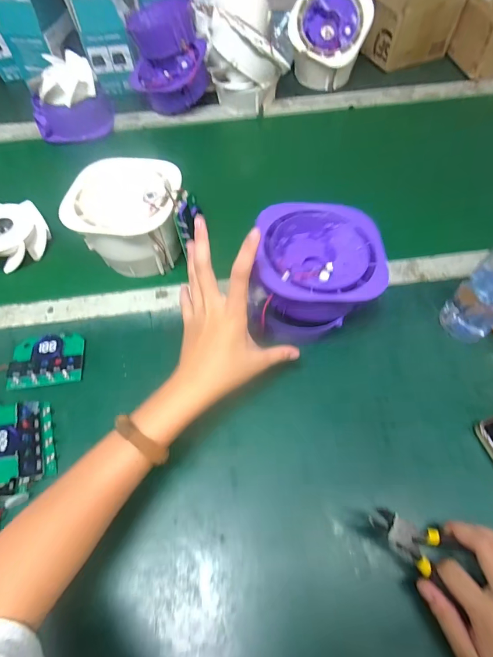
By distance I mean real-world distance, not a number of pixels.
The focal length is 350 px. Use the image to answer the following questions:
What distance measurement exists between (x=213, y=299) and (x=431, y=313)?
0.291 metres

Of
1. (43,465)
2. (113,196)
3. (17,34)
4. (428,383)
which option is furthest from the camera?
(17,34)

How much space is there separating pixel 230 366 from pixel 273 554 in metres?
0.182

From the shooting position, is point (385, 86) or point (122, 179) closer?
point (122, 179)

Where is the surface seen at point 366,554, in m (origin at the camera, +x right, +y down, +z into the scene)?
(0.112, 0.210, 0.322)

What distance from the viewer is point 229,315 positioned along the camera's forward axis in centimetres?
32.5

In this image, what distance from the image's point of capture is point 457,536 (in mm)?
299

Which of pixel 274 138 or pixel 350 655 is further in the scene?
pixel 274 138

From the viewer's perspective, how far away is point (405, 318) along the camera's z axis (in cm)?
44.7

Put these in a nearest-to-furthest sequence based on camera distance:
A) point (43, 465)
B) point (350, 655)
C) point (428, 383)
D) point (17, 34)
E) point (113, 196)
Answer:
point (350, 655), point (43, 465), point (428, 383), point (113, 196), point (17, 34)

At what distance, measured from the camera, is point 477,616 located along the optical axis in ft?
0.860

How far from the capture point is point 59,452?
0.372m

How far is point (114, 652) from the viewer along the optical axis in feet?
0.969

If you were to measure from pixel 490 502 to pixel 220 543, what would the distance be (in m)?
0.267

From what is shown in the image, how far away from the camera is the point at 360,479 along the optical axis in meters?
0.354

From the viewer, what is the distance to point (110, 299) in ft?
1.555

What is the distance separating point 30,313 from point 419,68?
86.4 cm

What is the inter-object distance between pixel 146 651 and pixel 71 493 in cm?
15.8

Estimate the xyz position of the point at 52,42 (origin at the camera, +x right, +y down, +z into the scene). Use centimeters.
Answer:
(-35.7, -52.6, 65.3)

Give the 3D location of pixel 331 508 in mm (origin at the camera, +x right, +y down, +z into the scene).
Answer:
(84, 178, 343)

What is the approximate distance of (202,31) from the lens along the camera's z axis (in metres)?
0.668

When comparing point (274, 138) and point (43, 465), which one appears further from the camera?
point (274, 138)

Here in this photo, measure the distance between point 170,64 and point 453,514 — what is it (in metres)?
0.825
